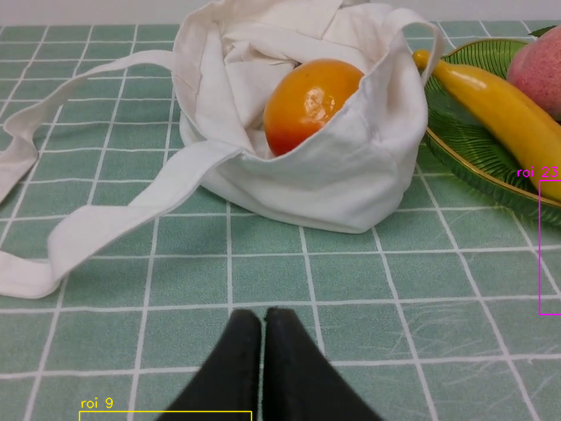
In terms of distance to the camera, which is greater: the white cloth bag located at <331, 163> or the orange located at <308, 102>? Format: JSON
{"answer": "orange"}

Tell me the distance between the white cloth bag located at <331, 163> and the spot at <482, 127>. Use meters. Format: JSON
{"answer_m": 0.211}

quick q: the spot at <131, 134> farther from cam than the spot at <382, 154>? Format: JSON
{"answer": true}

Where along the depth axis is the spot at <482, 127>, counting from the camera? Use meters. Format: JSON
{"answer_m": 0.435}

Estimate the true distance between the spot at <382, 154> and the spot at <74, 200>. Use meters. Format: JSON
{"answer_m": 0.207}

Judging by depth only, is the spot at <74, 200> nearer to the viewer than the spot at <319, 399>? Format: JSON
{"answer": false}

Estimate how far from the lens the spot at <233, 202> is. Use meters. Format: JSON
{"answer_m": 0.355}

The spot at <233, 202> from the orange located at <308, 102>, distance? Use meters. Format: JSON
{"answer_m": 0.083}

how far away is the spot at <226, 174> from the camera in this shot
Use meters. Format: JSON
{"answer_m": 0.317}

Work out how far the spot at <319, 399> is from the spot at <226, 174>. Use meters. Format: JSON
{"answer_m": 0.247}

